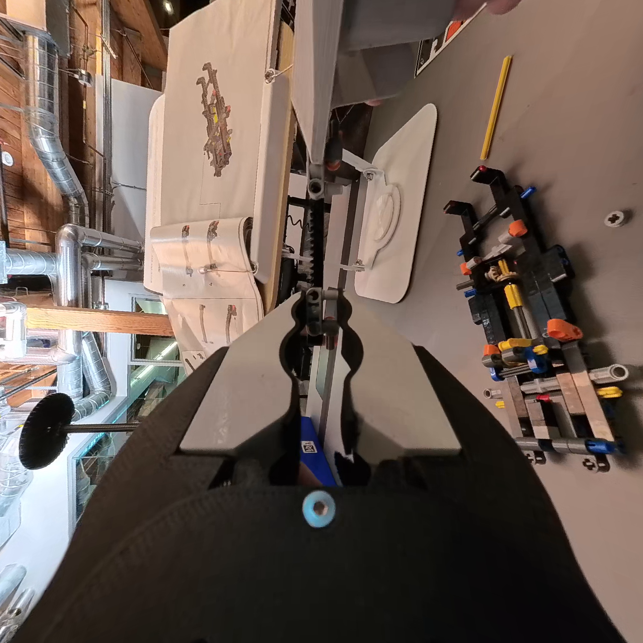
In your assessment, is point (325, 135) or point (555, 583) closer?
point (555, 583)

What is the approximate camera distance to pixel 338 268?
582 mm

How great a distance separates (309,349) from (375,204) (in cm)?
173.9

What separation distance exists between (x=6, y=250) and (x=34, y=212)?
1.601 metres

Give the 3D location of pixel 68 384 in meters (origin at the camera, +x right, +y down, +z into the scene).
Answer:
(-2.789, 0.693, 2.978)

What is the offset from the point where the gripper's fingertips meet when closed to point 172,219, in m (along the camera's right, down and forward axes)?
(-0.207, -0.127, 0.223)

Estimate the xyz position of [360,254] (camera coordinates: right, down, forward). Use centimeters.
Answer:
(6.6, -11.2, 45.4)

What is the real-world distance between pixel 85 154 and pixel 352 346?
15.501 ft

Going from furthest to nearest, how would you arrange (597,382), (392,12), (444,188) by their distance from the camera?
(444,188)
(597,382)
(392,12)

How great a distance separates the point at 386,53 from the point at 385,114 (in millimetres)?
340

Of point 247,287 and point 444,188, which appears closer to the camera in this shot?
point 444,188

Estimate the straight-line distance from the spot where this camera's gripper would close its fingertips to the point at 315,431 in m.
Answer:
0.567

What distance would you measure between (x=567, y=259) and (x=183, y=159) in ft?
1.395

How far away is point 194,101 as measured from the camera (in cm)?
34.3

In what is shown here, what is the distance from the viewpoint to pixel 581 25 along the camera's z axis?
163mm

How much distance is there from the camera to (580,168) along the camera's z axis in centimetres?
15.8

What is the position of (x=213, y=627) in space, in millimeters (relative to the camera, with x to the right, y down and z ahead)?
(-15, 42, 37)

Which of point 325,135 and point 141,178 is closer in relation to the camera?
point 325,135

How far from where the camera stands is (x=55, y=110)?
2.434m

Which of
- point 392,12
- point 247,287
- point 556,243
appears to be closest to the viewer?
point 392,12

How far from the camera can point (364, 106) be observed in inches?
18.03

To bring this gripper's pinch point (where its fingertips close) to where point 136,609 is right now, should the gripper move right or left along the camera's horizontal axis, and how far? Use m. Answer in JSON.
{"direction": "left", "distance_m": 0.027}

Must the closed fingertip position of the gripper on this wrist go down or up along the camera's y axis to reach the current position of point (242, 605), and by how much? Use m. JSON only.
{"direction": "down", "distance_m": 0.056}

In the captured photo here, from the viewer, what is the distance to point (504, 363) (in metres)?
0.167

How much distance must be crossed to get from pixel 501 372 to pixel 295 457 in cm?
15.6

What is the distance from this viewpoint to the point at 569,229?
161 mm

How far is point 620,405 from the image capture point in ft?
0.438
